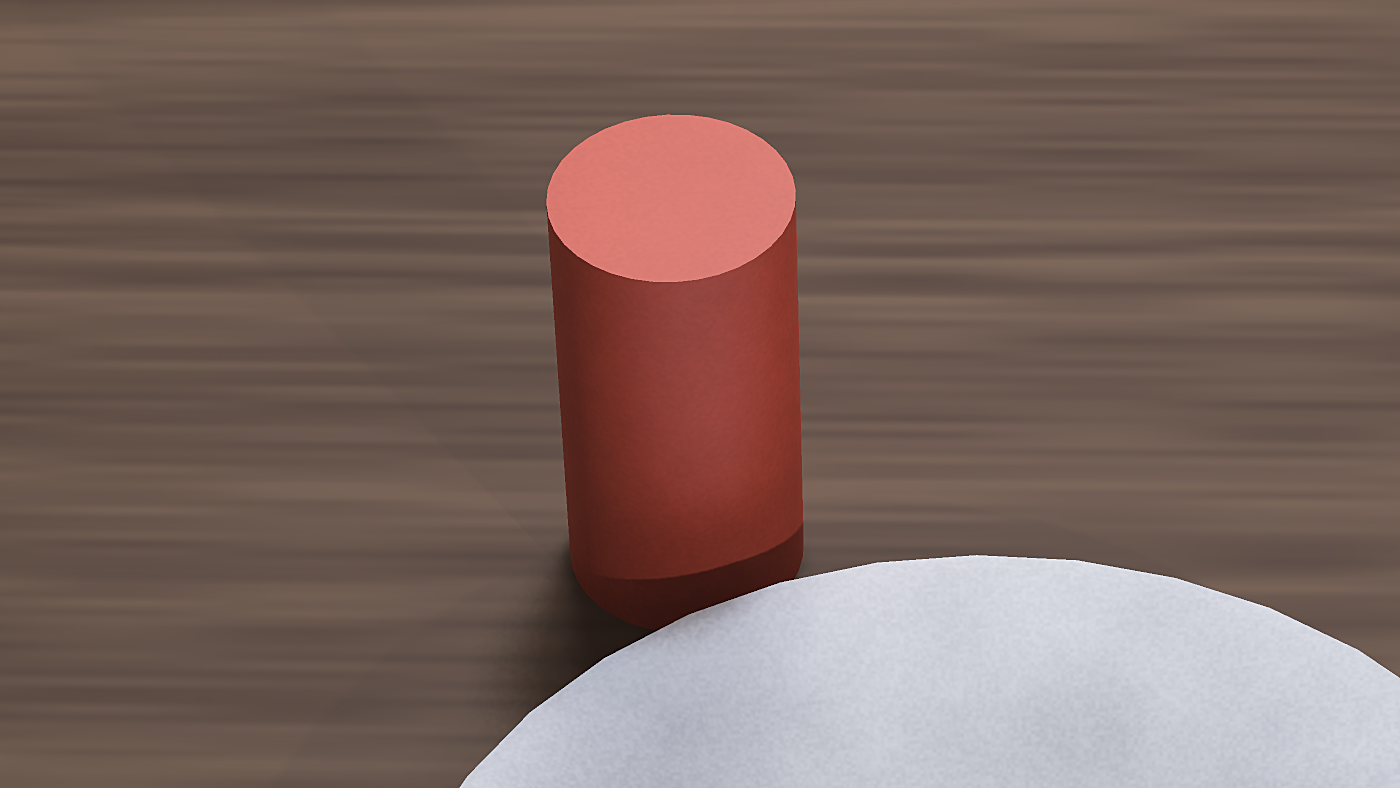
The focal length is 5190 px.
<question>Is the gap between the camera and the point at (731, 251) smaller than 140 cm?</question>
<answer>Yes.</answer>
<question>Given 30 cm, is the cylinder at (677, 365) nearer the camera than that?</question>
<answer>No.</answer>
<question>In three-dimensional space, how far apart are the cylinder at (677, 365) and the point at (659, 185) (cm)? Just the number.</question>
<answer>2.4</answer>
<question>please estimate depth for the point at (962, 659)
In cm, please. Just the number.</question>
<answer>67.9</answer>
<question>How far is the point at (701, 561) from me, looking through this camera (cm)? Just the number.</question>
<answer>69.3</answer>
